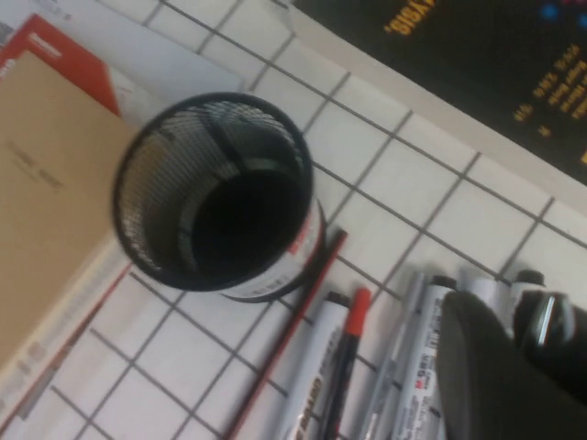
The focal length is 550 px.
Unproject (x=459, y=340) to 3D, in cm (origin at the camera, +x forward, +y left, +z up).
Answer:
(9.3, -2.9, -1.9)

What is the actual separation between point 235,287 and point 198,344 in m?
0.085

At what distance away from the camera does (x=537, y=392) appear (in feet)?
0.244

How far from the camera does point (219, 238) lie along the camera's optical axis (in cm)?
33.1

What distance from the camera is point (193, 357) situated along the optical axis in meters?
0.331

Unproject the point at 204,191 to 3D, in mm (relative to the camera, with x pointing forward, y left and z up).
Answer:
(331, 48, 21)

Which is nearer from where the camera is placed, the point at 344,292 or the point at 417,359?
the point at 417,359

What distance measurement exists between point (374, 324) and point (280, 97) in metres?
0.158

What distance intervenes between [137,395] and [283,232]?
0.131 meters

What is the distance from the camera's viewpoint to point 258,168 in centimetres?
32.9

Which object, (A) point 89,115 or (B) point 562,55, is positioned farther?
(A) point 89,115

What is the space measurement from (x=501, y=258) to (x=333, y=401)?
4.84 inches

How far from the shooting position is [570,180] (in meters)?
0.289

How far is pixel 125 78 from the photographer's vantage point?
36.5 cm

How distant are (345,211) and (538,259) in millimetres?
111

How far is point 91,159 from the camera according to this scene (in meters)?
0.342

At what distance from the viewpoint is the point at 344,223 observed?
0.335 m

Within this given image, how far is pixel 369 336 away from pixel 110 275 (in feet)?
0.528

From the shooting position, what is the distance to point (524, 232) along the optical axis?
0.314 meters

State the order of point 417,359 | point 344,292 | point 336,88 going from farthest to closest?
1. point 336,88
2. point 344,292
3. point 417,359

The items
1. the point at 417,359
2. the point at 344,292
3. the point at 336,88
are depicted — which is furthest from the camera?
the point at 336,88

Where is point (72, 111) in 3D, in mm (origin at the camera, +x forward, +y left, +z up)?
(353, 135, 73)
